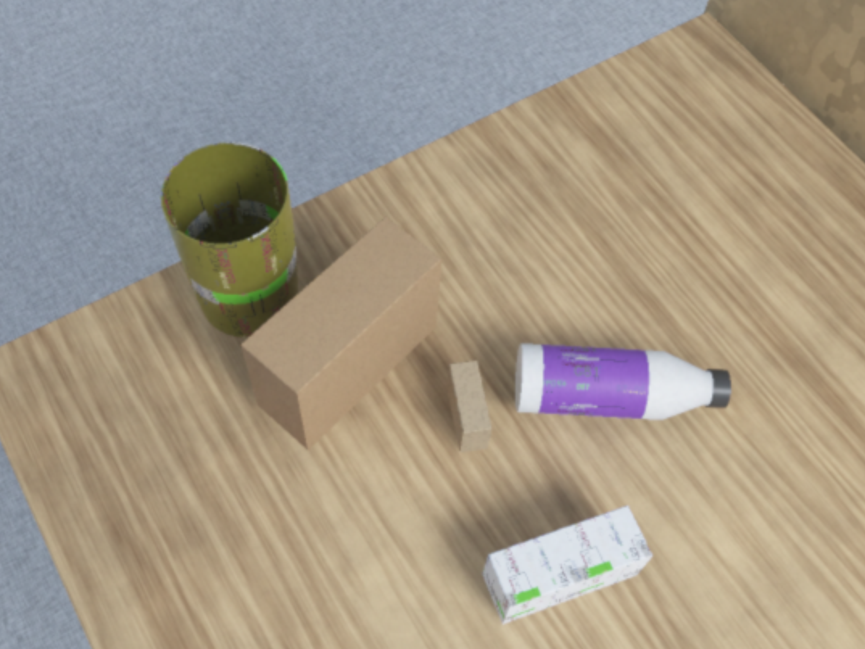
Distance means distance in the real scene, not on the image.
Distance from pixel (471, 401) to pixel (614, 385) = 11 cm
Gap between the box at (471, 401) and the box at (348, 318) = 4 cm
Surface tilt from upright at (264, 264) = 1°
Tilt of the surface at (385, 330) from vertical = 0°
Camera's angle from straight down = 29°
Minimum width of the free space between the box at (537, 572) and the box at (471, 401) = 9 cm
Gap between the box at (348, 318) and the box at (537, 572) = 16 cm
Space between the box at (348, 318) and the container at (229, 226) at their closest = 3 cm
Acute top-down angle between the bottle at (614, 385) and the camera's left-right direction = 2°
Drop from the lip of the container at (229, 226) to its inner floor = 13 cm
